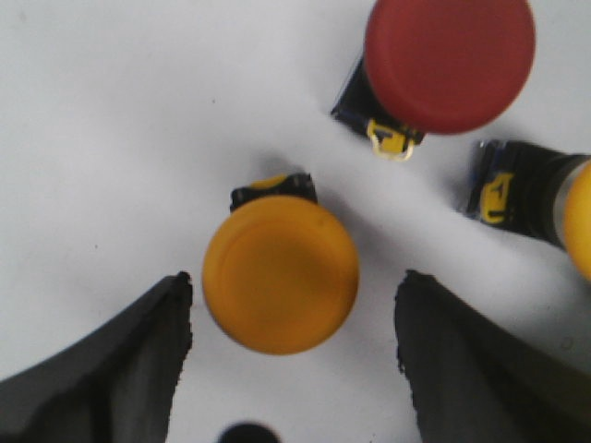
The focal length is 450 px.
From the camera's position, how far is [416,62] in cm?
10.1

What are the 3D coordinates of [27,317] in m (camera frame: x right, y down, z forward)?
(-0.109, 0.047, 0.185)

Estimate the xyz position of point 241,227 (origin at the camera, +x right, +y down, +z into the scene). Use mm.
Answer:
(-13, 6, 107)

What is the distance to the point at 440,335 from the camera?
9.6 cm

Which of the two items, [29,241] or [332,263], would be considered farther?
[29,241]

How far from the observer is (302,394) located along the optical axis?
0.630 feet

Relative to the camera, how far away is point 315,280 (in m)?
0.108

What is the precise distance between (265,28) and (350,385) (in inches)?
5.87

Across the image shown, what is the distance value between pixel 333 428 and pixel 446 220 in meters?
0.100

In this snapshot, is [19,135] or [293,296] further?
[19,135]

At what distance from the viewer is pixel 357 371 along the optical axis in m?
0.192

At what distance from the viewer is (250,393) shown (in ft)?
0.628

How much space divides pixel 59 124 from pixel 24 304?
2.92 inches

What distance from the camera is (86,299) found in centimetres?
18.5

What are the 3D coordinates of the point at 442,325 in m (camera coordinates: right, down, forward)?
(0.031, 0.026, 0.096)

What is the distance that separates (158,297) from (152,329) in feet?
0.044

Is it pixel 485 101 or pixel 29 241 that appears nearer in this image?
pixel 485 101

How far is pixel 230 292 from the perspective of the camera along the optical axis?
4.23 inches

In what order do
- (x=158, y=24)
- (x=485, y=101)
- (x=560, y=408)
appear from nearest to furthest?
(x=560, y=408), (x=485, y=101), (x=158, y=24)

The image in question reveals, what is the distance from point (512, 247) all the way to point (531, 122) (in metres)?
0.051

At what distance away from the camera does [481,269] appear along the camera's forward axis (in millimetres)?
188

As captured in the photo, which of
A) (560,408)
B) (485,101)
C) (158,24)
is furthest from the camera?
(158,24)

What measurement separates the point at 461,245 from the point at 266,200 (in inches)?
4.31
